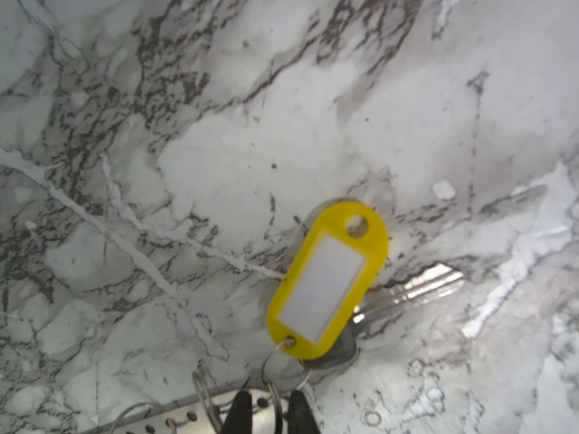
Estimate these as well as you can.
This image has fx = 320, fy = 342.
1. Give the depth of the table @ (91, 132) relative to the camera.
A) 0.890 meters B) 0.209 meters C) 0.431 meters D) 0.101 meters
D
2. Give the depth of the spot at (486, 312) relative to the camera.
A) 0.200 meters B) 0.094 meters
B
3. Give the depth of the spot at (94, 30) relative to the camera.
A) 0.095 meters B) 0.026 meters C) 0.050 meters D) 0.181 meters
A
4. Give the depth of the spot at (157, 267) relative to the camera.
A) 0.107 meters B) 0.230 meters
A
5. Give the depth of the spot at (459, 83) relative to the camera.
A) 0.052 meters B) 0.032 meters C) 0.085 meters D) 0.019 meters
C
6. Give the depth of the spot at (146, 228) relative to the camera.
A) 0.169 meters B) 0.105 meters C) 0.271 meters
B
